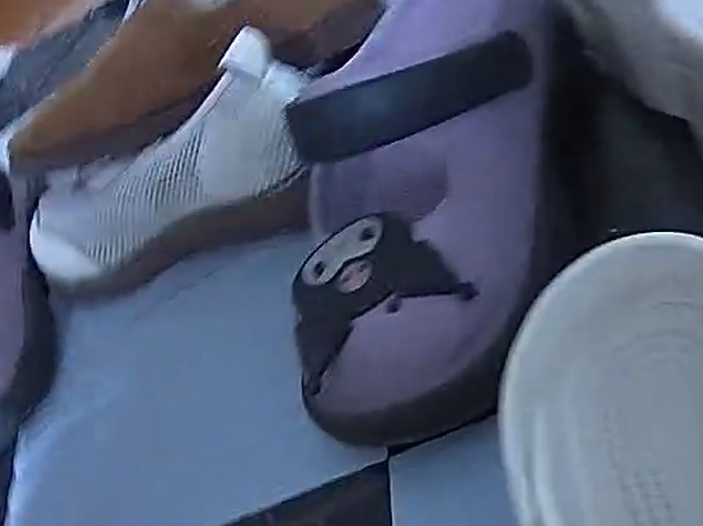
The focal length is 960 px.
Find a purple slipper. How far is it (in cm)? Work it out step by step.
Location: (434, 196)
Opposite edges: (312, 206), (562, 197)
Size in pixels = √((562 − 312)² + (206 − 197)²) = 250 px
Real size ≈ 10.4 cm
Depth = focal length × real size / size in pixels = 960 × 10.4 / 250 = 39.9 cm
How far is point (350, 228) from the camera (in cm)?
38.1
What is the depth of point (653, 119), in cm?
42.5
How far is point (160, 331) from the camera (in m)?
0.54
